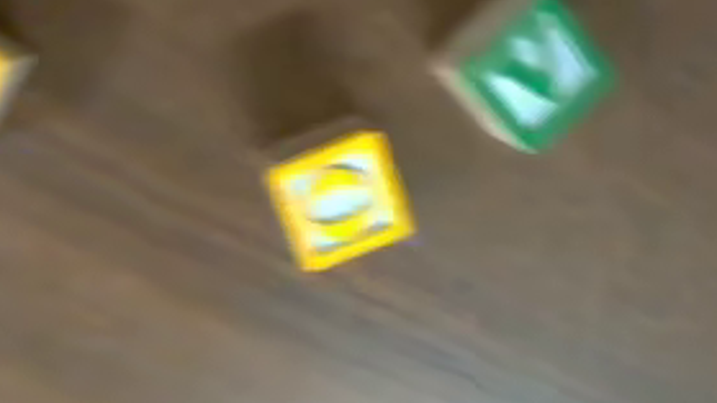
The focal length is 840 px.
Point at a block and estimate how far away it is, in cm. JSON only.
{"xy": [520, 65], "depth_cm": 21.3}
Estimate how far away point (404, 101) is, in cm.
24.4
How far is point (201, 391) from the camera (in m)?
0.268
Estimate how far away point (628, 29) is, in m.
0.244
